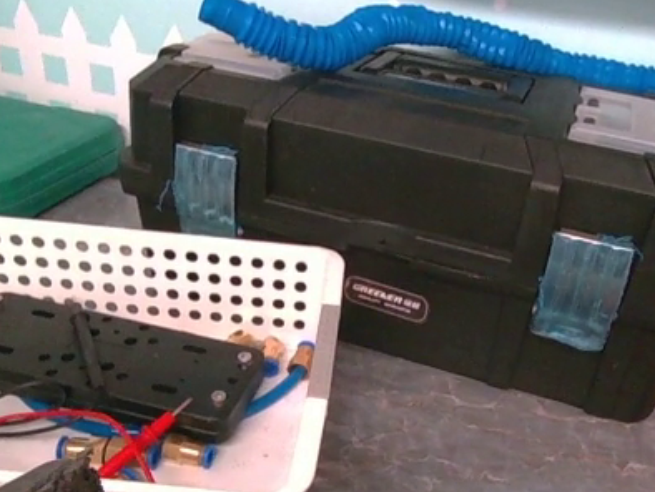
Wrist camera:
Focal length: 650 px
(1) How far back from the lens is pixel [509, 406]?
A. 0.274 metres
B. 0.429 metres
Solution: B
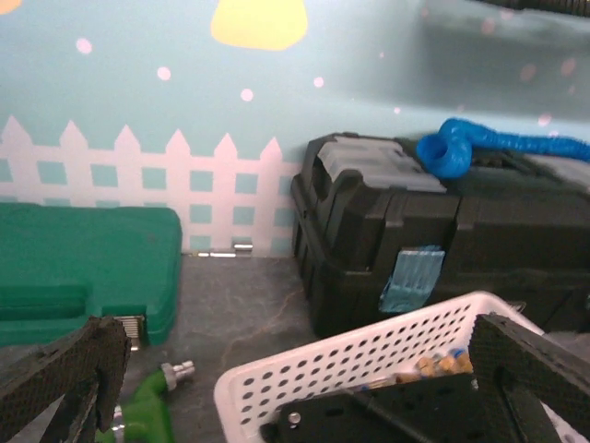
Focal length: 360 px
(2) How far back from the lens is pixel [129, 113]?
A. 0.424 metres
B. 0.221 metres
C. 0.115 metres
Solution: A
